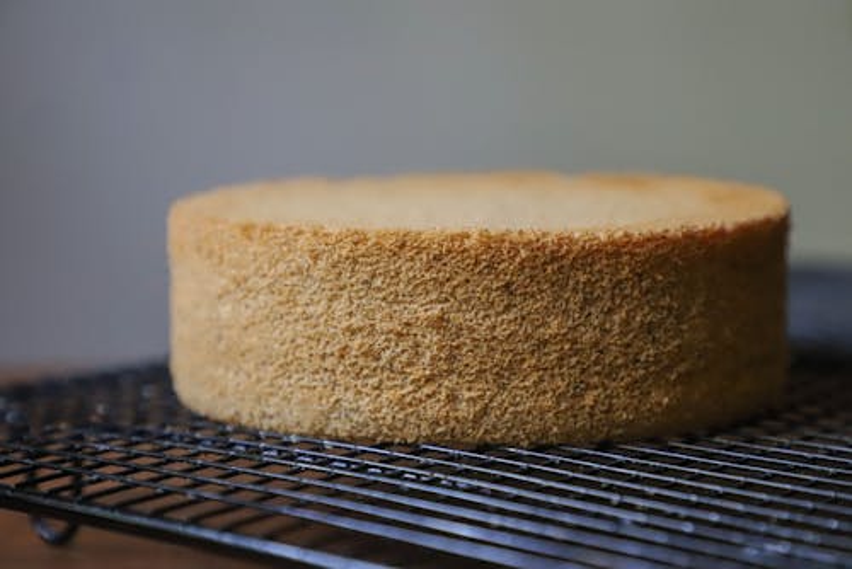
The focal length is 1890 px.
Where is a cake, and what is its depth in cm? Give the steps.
Location: (481, 305)
Opposite edges: (174, 305), (782, 305)
Apparent span = 782 - 174 = 608 px
Actual span ~ 19.8 cm
Depth = focal length * actual span / apparent span = 1890 * 19.8 / 608 = 61.5 cm
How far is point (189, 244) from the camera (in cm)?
65.2
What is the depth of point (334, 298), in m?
0.609
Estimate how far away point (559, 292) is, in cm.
60.0
